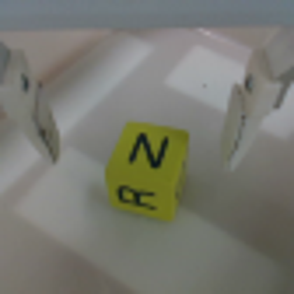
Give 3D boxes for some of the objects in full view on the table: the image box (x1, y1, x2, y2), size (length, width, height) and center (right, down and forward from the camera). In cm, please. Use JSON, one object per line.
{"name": "yellow letter cube", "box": [105, 122, 189, 220], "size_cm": [3.7, 3.6, 3.6], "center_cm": [0.2, 1.4, 19.4]}

